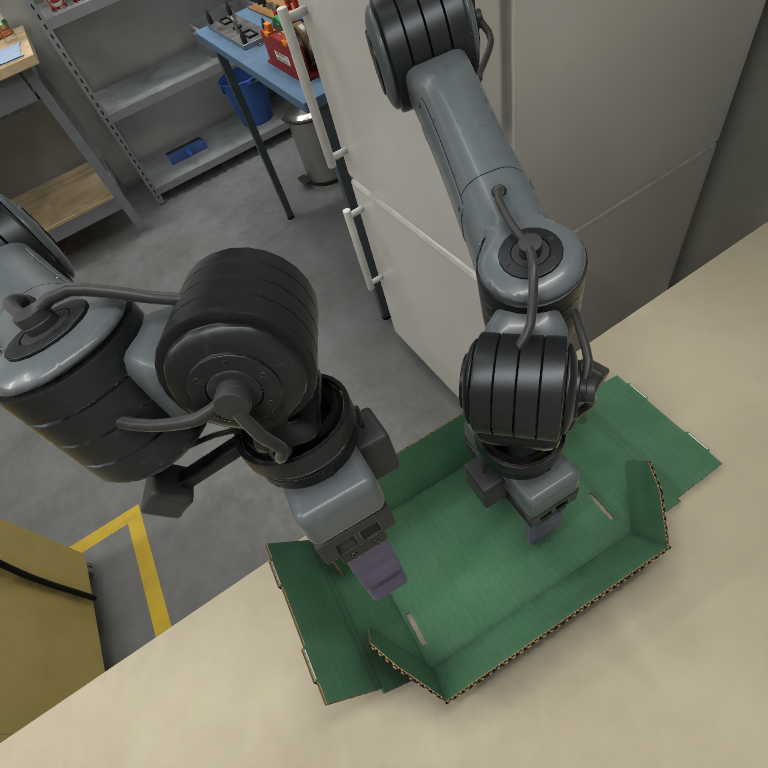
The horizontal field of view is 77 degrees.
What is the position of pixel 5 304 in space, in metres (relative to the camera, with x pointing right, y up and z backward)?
(-0.187, 0.039, -0.237)

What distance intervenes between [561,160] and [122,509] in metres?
1.694

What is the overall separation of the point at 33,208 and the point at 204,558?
7.863 ft

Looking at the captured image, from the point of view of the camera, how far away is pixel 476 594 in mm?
468

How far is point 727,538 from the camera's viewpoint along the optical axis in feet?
1.483

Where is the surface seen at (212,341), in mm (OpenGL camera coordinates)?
(-69, 17, -193)

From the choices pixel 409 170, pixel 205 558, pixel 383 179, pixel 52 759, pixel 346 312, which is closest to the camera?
pixel 52 759

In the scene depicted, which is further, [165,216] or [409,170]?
[165,216]

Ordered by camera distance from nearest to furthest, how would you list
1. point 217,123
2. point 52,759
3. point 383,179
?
point 52,759
point 383,179
point 217,123

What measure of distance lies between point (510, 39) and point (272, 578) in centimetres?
75.7

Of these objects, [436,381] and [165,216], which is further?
[165,216]

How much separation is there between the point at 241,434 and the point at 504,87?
2.256 ft

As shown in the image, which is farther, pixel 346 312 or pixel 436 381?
pixel 346 312

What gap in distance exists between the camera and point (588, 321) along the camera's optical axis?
50.84 inches

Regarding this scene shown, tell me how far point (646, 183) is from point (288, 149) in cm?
247.9

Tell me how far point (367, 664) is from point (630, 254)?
3.741 feet

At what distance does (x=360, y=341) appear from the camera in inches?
74.31

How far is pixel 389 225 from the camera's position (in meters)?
1.253

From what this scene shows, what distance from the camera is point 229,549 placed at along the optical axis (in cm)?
149.2

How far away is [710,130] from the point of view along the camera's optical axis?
1.028 metres

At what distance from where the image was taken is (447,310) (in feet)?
4.037

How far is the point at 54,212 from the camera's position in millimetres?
2597

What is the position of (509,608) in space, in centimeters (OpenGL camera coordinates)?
(11.9, -21.3, -45.5)
